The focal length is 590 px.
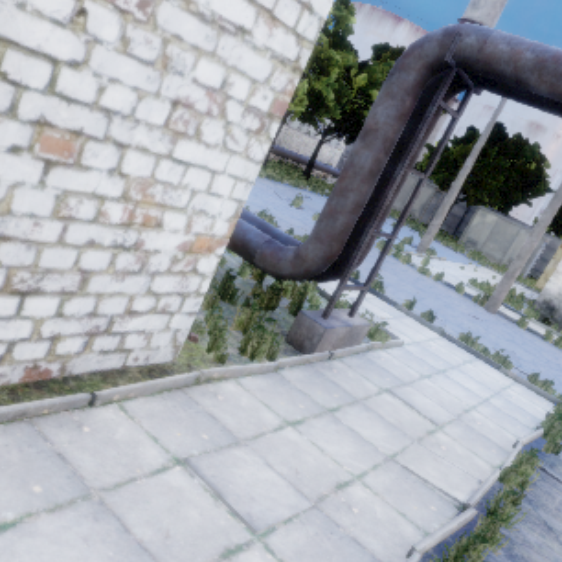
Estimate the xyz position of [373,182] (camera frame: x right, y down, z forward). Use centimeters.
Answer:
(141, -149, 929)

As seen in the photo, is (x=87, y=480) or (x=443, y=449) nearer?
(x=87, y=480)

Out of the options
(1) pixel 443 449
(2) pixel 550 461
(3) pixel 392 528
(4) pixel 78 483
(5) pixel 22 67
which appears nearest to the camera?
(5) pixel 22 67

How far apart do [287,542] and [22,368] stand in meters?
2.89

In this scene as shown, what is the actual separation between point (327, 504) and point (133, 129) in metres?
4.02

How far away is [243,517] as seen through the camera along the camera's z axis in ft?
16.4

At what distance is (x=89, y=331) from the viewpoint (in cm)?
578

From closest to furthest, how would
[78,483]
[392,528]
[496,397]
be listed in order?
[78,483]
[392,528]
[496,397]

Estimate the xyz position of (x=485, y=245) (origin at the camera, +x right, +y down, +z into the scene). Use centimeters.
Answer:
(1545, -257, 4588)

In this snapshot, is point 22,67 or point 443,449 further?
point 443,449

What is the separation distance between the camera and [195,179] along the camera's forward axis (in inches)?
232

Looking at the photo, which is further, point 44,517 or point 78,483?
point 78,483

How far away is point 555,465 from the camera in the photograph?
984cm

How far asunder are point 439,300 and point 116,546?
17.4 meters

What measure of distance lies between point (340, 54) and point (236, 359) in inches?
1122

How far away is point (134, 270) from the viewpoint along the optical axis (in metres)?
5.87

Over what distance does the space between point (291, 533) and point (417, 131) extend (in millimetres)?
6121

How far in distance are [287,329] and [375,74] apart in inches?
1114

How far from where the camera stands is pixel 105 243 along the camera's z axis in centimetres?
538

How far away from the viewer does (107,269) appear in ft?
18.2

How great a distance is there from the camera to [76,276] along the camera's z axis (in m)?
5.30

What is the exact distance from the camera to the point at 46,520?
159 inches

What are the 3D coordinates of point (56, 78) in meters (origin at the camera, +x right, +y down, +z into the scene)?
(-1.63, -1.45, 4.24)
